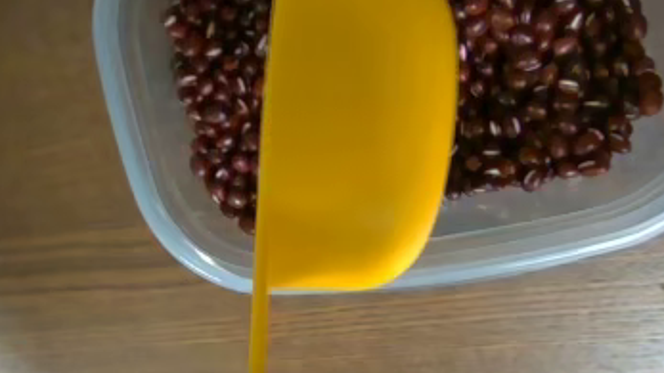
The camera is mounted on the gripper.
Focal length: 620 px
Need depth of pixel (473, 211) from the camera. approximately 0.198 m
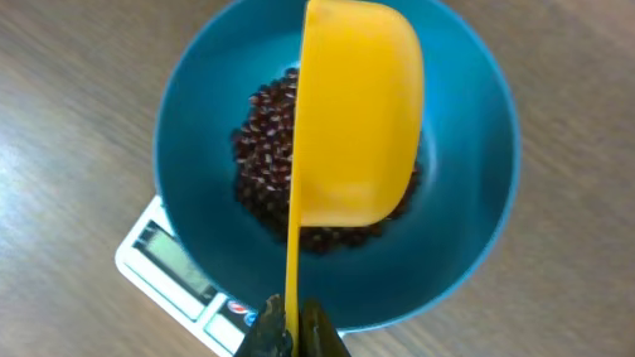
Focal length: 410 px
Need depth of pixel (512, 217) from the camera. approximately 0.288 m
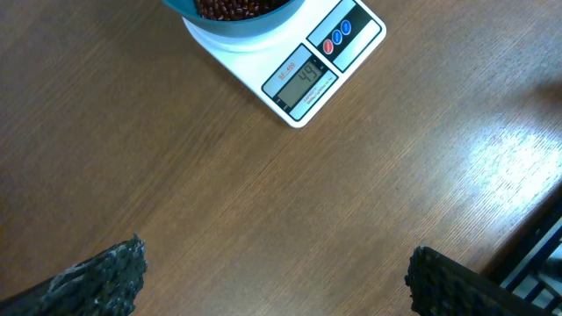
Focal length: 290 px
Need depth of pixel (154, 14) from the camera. approximately 0.341 m
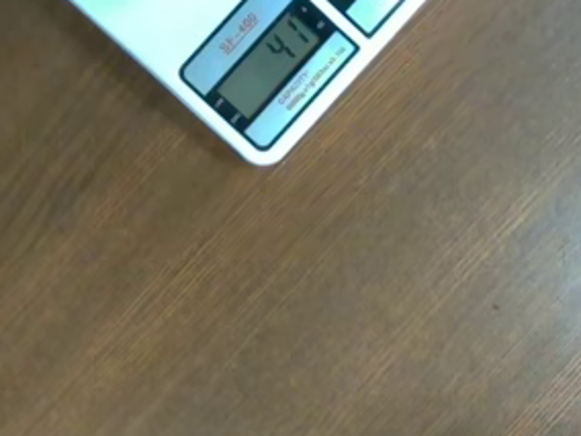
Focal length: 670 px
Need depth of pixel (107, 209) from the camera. approximately 0.320 m
